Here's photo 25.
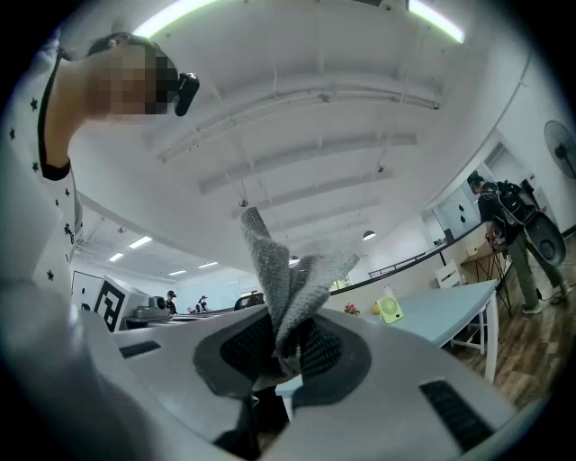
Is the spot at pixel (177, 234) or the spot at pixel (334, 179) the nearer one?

Pretty sure it's the spot at pixel (177, 234).

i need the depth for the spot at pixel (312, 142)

It's 7.9 feet away.

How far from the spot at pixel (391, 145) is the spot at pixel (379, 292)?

They're about 11.5 feet apart.

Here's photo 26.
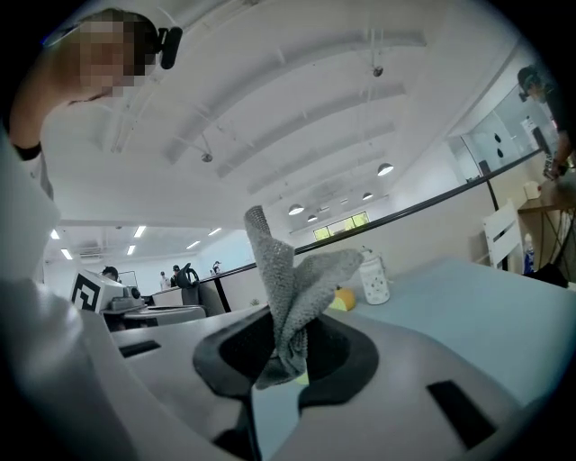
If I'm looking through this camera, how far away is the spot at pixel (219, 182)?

Somewhere near 11.2 feet.

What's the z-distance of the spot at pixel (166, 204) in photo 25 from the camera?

Roughly 6.4 feet.

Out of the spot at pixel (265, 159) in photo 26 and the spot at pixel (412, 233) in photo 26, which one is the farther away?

That would be the spot at pixel (265, 159) in photo 26.

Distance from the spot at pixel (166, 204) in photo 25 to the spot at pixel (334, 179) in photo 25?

Somewhere around 13.3 feet.

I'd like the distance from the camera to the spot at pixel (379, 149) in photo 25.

That's 8.9 feet.

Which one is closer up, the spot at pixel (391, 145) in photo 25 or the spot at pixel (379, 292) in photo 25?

The spot at pixel (379, 292) in photo 25 sits closer.

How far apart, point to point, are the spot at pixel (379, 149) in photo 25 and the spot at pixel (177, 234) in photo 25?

Just about 16.2 feet.

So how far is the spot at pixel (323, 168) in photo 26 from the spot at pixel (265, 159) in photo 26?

Around 6.9 feet, point to point.

